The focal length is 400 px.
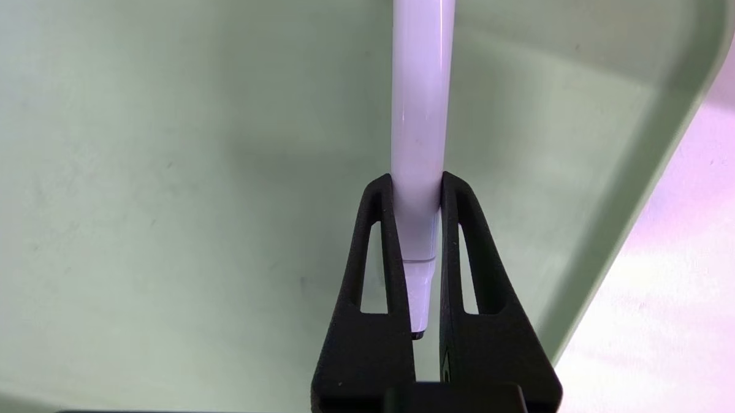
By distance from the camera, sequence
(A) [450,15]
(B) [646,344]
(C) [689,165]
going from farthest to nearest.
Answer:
(B) [646,344], (C) [689,165], (A) [450,15]

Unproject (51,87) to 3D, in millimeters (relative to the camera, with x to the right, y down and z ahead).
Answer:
(-115, -44, 147)

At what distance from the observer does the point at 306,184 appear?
0.500 feet

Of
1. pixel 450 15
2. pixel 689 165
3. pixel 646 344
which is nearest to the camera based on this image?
pixel 450 15

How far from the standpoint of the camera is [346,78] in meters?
0.138

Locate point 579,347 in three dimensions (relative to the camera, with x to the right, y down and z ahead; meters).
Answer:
(0.093, 0.062, 0.171)

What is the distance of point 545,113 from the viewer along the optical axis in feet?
0.448

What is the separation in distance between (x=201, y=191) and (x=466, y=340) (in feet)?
0.384

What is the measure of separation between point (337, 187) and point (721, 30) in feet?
0.434

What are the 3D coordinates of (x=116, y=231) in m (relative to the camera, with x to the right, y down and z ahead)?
(-0.104, 0.011, 0.166)

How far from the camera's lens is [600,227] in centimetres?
14.8

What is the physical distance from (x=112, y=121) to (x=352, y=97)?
3.55 inches

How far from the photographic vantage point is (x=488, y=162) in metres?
0.144

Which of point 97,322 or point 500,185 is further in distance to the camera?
point 97,322

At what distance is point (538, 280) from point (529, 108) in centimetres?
7.0

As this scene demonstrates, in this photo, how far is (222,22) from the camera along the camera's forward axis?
0.135 metres

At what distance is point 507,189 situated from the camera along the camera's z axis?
14.7 centimetres

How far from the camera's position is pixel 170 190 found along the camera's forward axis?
0.158 meters

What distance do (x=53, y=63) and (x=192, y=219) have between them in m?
0.072

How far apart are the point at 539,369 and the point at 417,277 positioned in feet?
0.256

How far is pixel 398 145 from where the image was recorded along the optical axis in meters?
0.134

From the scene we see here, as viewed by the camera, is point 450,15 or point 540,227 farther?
point 540,227
